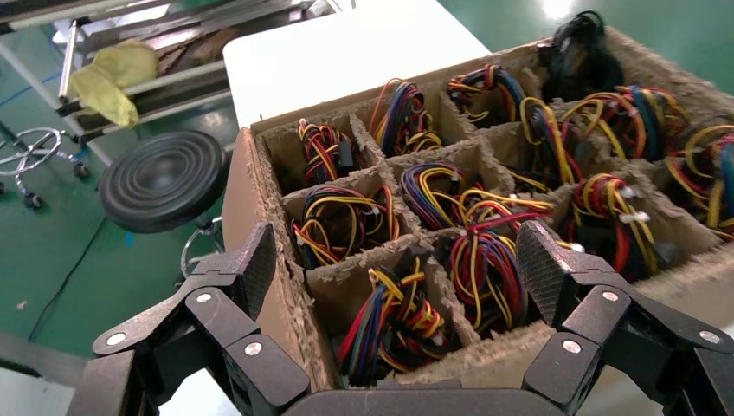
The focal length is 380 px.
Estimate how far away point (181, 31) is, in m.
1.690
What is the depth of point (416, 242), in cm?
26.8
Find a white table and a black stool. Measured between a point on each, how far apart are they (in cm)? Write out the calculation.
White table: at (345, 52), depth ~ 93.0 cm
Black stool: at (163, 178), depth ~ 97.6 cm
Offset in the image plane ~ 56.8 cm
Depth offset = 97.6 - 93.0 = 4.6 cm
Total distance = sqrt(offset in the image plane**2 + depth offset**2) = sqrt(56.8**2 + 4.6**2) = 57.0 cm
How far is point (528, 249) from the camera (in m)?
0.139
